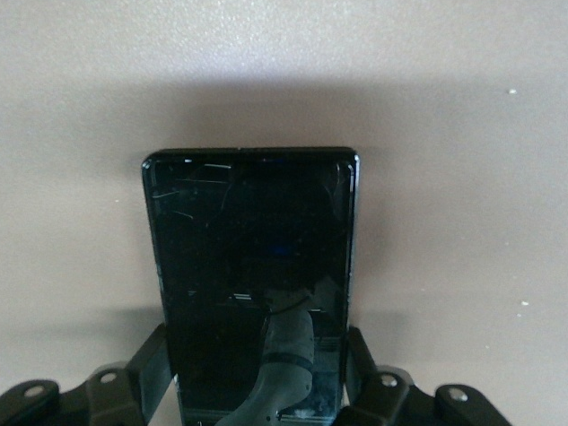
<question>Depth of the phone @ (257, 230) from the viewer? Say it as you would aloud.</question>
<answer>Twelve centimetres.</answer>
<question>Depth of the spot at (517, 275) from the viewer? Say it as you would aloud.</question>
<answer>Fourteen centimetres.</answer>
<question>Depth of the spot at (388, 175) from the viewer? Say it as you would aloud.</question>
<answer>Twelve centimetres.</answer>
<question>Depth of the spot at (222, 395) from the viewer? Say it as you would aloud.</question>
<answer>Fifteen centimetres.</answer>
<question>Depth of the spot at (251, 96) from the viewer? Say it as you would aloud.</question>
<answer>Eleven centimetres.</answer>
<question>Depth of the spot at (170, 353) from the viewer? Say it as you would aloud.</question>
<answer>Fourteen centimetres.</answer>
